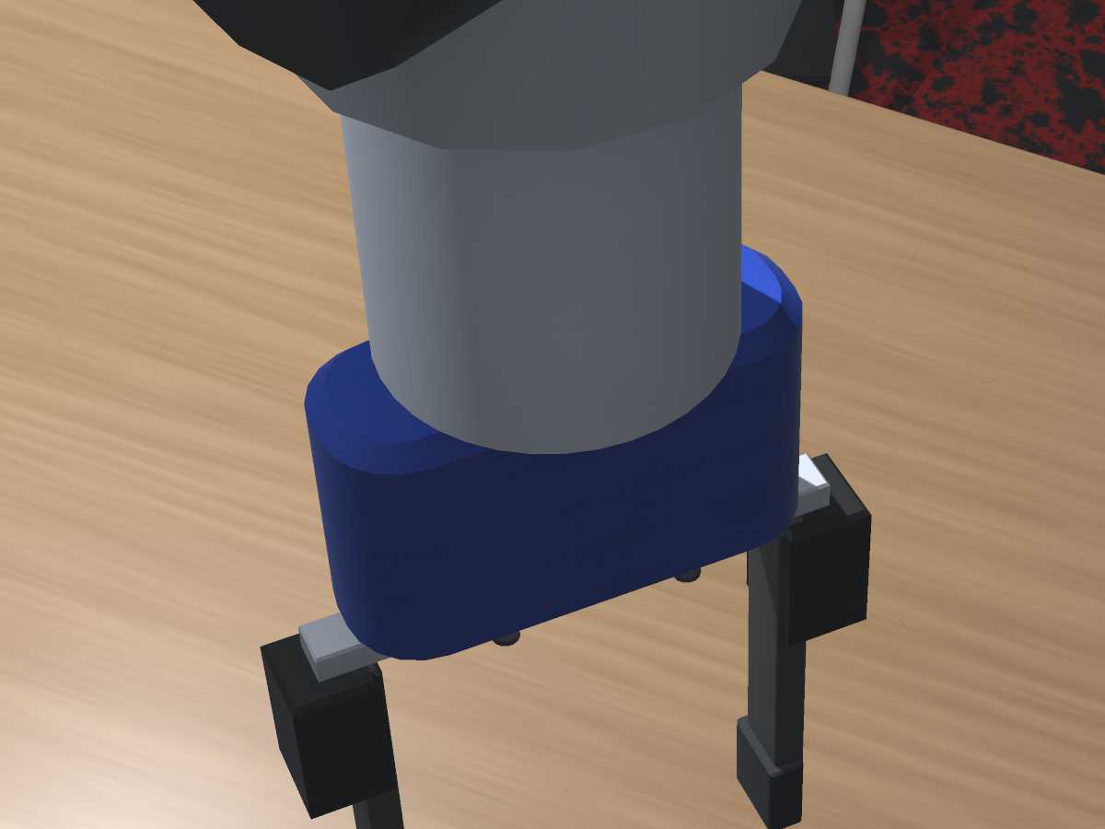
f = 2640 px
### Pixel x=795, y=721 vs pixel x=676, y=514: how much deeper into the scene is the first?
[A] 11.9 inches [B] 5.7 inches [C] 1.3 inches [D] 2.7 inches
D

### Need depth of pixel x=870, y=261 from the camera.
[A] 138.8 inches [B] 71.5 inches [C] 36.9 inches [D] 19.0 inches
C

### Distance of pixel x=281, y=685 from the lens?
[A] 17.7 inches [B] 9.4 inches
A

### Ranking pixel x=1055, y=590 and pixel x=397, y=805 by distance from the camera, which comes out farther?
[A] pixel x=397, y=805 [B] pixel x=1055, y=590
B

